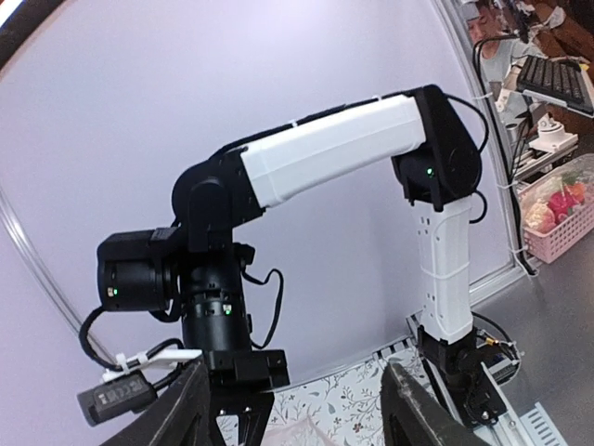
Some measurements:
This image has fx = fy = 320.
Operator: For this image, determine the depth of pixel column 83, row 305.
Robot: about 64.2 centimeters
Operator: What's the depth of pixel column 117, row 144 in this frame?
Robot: about 52.6 centimeters
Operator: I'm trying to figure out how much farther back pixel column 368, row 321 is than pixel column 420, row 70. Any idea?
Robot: about 15.9 centimeters
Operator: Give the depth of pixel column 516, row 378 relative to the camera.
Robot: about 37.7 centimeters
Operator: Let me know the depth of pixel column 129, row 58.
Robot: about 47.5 centimeters
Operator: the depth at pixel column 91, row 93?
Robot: about 49.2 centimeters
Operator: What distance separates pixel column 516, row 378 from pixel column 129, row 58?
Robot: about 86.3 centimeters
